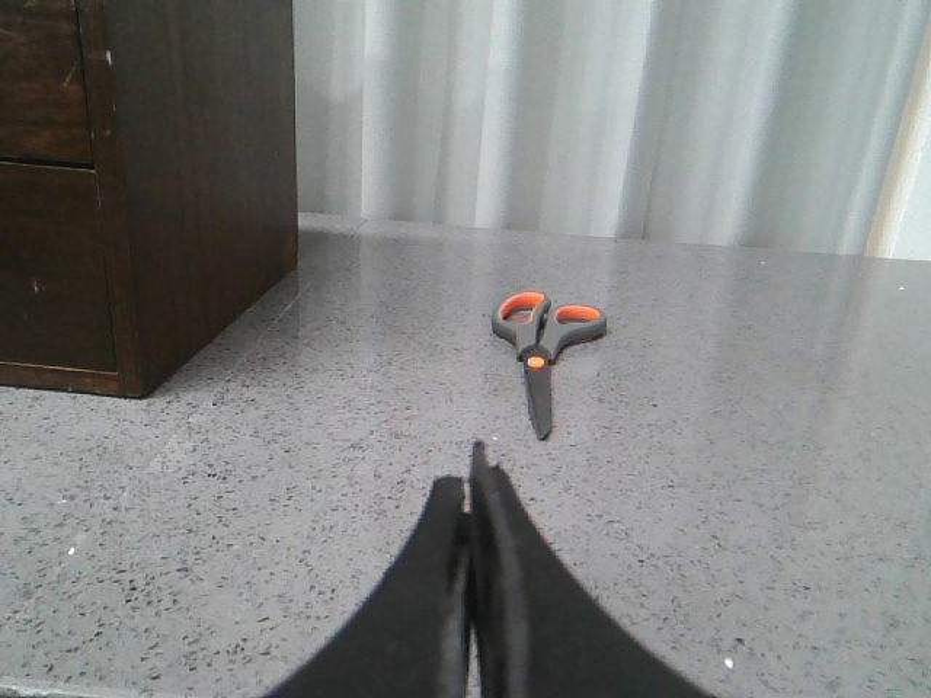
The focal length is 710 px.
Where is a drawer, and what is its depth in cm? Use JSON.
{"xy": [53, 272], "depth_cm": 33.7}
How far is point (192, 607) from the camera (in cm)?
23.3
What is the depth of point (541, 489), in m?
0.310
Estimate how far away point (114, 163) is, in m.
0.317
